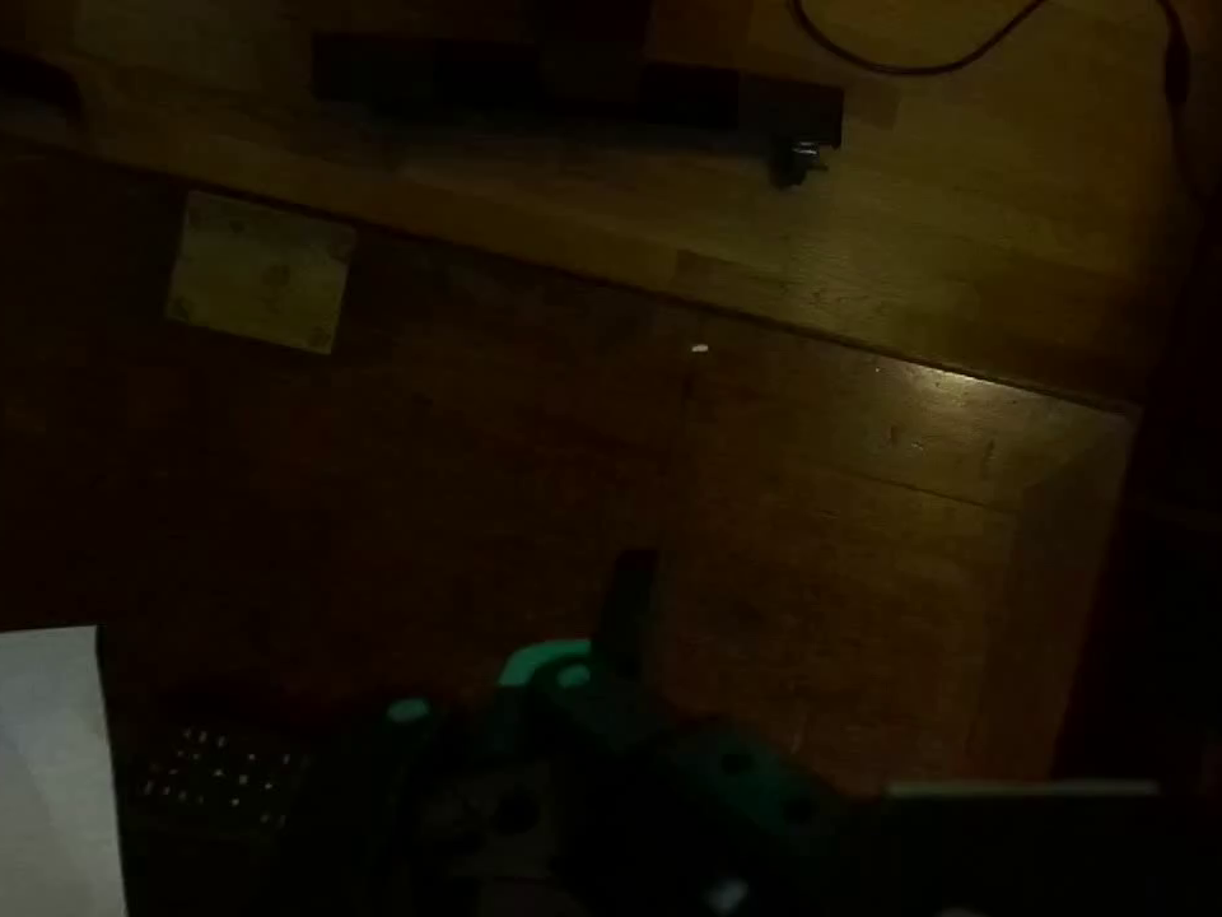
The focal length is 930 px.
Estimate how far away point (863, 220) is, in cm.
73.9
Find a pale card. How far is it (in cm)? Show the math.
Position in the image: (262, 273)
Endpoints: (246, 336), (274, 208)
Size in pixels = √((274 − 246)² + (336 − 208)²) = 131 px
True size ≈ 6.5 cm
Depth = focal length × true size / size in pixels = 930 × 6.5 / 131 = 46.1 cm
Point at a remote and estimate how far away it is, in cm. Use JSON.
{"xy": [222, 778], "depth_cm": 47.8}
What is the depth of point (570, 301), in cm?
48.4
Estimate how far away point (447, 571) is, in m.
0.495
